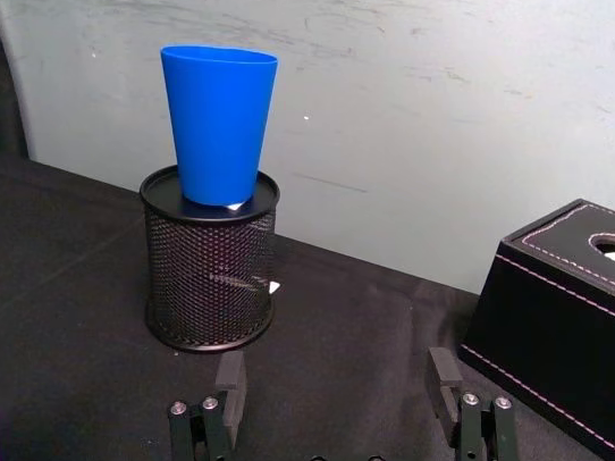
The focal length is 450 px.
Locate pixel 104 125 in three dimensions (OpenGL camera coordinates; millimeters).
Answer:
(-372, 193, -809)

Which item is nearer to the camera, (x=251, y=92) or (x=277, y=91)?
(x=251, y=92)

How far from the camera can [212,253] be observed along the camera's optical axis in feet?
0.809

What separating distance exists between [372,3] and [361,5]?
0.57 inches

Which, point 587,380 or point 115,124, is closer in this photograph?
point 587,380

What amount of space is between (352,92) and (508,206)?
25.7cm

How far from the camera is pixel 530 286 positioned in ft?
0.850

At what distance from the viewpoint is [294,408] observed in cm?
25.7

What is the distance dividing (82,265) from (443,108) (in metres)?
0.452

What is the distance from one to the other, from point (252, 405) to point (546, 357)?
6.81 inches

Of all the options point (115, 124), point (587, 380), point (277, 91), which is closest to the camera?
point (587, 380)

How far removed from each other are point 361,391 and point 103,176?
0.761 metres

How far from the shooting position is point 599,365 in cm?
24.1

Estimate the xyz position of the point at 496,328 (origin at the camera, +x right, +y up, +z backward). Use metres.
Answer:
(0.119, -0.062, -0.283)

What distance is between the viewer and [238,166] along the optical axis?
0.803 feet

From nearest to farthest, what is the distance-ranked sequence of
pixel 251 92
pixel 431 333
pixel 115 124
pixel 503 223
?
1. pixel 251 92
2. pixel 431 333
3. pixel 503 223
4. pixel 115 124

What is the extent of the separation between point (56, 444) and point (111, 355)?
6.0 cm

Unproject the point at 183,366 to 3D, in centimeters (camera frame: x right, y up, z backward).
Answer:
(-7.6, -8.3, -27.4)

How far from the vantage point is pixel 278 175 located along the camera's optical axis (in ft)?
2.322

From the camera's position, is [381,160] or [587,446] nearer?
[587,446]

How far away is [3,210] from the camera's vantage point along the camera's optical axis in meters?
0.407

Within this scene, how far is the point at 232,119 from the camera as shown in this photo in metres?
0.226

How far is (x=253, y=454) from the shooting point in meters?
0.229
